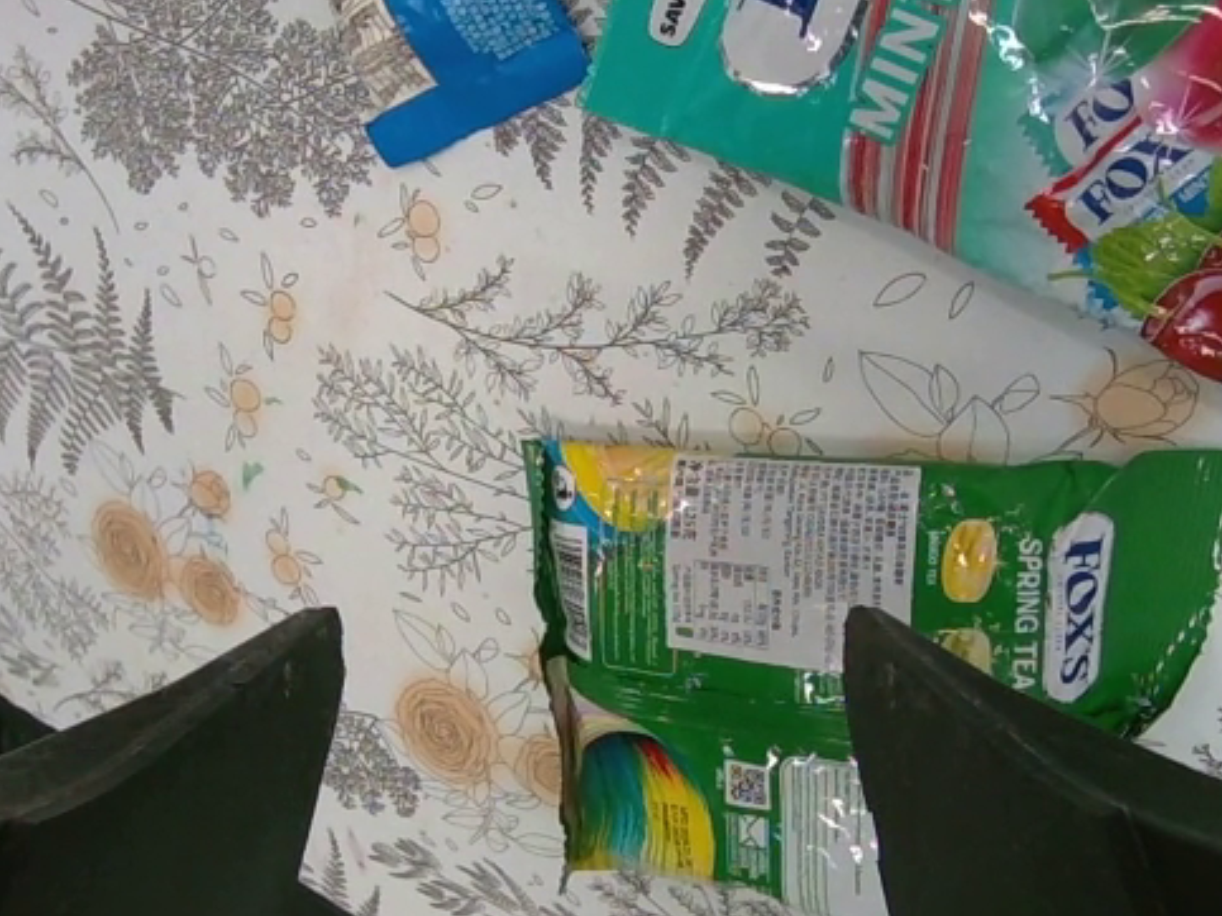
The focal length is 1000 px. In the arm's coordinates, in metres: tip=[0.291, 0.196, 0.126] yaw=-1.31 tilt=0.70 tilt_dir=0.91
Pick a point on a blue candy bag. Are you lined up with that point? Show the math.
Blue candy bag: at (459, 36)
Where the gripper would land if it went straight down: (786, 461)
Offset right in the picture ≈ -0.084 m
Offset up in the picture ≈ 0.095 m
Picture right, in the arm's axes = (cos(yaw), sin(yaw)) = (cos(-1.31), sin(-1.31)) = (0.258, -0.966)
Picture up, in the arm's axes = (-sin(yaw), cos(yaw)) = (0.966, 0.258)
Move = offset right · picture right + offset up · picture up = -0.084 · (0.258, -0.966) + 0.095 · (0.966, 0.258) = (0.070, 0.106) m
Goal = tip + move = (0.291, 0.196) + (0.070, 0.106) = (0.361, 0.302) m
Distance to move = √(0.070² + 0.106²) = 0.127 m
Lined up (within 0.02 m)? 0.127 ≥ 0.02, so no
